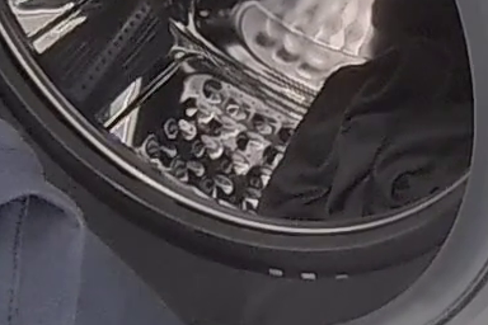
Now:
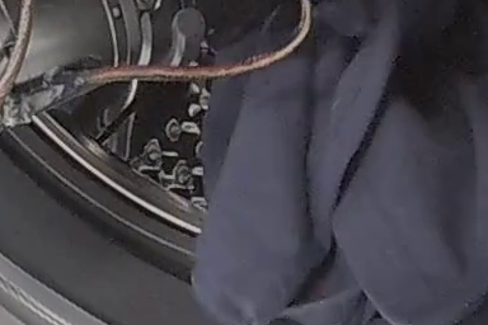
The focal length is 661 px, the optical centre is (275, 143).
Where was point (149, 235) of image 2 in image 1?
[145, 204]
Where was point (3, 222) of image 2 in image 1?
hidden
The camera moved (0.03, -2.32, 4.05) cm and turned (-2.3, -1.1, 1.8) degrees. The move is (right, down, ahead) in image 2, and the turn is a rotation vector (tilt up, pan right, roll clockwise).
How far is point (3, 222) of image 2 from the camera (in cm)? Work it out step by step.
In image 1: hidden, so can't triangulate
Depth by eye ~ 31.3 cm
